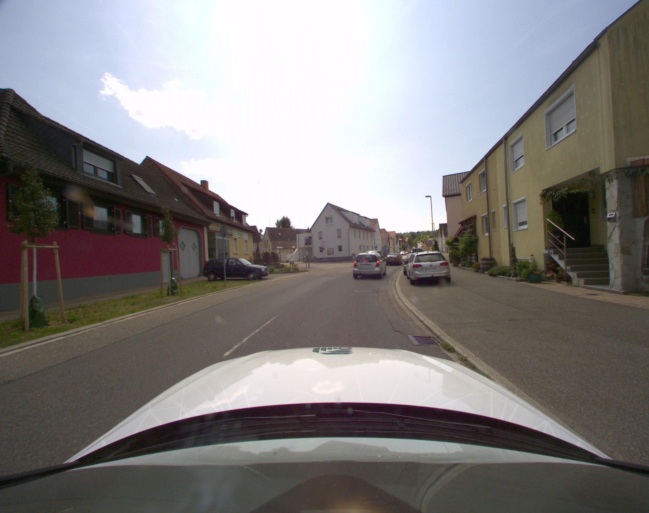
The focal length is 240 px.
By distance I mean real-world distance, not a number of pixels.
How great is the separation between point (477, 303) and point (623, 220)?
439 centimetres

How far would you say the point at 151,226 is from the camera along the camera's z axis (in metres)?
14.0

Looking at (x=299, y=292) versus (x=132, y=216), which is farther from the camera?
(x=132, y=216)

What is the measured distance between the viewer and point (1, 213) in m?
7.54

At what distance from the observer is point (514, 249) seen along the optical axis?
408 inches

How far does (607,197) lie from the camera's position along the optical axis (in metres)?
6.61

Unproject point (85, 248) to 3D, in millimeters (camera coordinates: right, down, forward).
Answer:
(-10101, -275, 10059)

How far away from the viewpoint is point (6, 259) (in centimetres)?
759

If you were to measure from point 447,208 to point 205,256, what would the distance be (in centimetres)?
2342

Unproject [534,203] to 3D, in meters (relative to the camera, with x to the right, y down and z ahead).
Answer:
(8.39, -2.07, 9.93)

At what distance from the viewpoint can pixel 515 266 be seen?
33.5ft

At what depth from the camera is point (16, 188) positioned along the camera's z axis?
311 inches

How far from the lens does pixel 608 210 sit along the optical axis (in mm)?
6635

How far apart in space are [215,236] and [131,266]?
14.0 metres

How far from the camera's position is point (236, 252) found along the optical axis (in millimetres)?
26900

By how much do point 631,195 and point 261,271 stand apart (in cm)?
1506

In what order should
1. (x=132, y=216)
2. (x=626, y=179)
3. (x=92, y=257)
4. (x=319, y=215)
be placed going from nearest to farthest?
1. (x=626, y=179)
2. (x=92, y=257)
3. (x=132, y=216)
4. (x=319, y=215)

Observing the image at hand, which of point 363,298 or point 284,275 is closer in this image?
point 363,298

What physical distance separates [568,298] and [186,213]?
19.4 m

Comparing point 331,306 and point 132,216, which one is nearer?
point 331,306

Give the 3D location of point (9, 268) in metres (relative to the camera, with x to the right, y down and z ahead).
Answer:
(-10.06, 0.41, 7.66)

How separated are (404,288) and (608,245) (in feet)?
19.6

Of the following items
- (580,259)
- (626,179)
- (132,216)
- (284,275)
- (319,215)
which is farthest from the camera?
(319,215)
